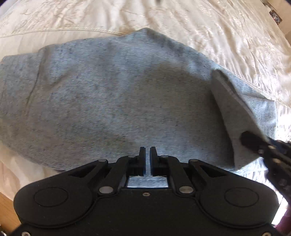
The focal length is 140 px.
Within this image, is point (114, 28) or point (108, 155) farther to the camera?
point (114, 28)

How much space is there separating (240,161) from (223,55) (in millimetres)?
241

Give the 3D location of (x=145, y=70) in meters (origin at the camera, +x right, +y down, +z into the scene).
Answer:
(-0.003, -0.075, 0.198)

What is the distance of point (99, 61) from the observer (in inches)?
7.10

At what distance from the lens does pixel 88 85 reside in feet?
0.568

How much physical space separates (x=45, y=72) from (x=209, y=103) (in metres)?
0.278

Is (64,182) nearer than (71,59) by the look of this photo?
Yes

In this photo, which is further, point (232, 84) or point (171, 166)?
point (232, 84)

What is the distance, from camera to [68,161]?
0.150 metres

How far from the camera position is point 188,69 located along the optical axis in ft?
0.711

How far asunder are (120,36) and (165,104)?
0.464ft

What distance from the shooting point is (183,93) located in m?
0.209

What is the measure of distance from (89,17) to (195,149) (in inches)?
12.98

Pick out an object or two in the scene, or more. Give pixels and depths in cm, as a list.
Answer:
- pants [227, 112]: 17.7 cm

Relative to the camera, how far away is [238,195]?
4.7 centimetres

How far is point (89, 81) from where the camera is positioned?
17.4 centimetres

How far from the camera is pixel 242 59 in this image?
27.5 centimetres

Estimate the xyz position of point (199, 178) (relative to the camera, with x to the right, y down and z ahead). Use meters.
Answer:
(0.032, 0.036, 0.073)
